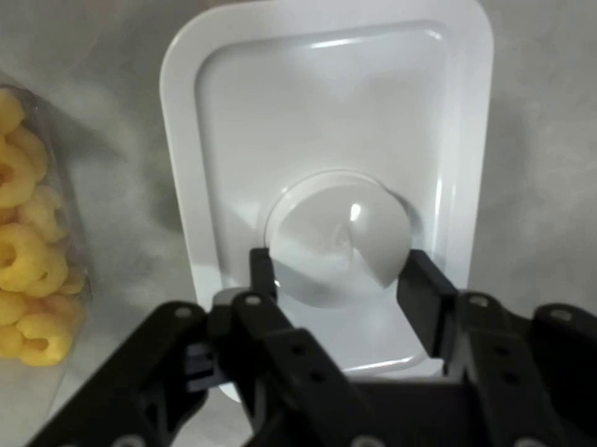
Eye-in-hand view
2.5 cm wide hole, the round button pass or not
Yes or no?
no
